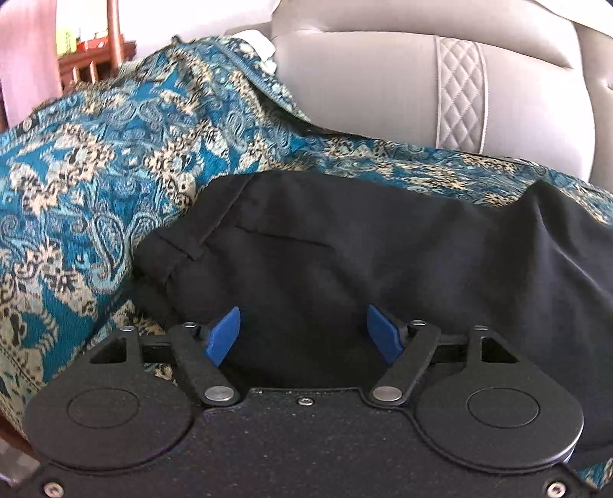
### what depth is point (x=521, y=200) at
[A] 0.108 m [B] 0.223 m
B

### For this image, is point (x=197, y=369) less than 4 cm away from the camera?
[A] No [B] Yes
A

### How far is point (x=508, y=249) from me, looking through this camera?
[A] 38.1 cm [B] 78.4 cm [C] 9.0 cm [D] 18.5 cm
D

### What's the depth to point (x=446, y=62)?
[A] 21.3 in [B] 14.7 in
B

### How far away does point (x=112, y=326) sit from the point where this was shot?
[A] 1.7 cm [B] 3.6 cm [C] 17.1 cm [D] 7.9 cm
C

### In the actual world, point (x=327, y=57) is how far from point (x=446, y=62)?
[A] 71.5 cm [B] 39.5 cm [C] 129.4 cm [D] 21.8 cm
D

